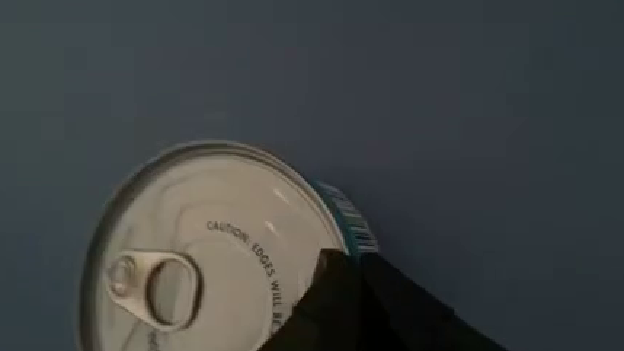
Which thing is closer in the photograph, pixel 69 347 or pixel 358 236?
pixel 358 236

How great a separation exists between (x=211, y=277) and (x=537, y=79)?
0.12 metres

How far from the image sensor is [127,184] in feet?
0.44

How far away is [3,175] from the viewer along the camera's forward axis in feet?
0.69

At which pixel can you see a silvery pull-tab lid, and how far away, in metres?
(197,280), 0.121 metres

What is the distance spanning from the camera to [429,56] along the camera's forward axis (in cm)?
16.5

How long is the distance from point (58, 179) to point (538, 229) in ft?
0.62

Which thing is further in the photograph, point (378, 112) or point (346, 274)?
point (378, 112)

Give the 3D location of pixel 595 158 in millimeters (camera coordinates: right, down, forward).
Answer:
(89, -5, 145)

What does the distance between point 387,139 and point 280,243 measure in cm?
6.6

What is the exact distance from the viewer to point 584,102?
148mm

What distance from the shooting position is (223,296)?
120 millimetres

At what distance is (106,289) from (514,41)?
14.9 centimetres

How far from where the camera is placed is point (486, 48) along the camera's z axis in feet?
0.52

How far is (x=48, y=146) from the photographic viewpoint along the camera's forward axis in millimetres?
207

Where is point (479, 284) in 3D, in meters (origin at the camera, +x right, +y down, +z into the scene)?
(0.054, 0.035, 0.149)

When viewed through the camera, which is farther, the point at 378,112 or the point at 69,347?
the point at 69,347

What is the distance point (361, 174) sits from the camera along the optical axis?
166 mm
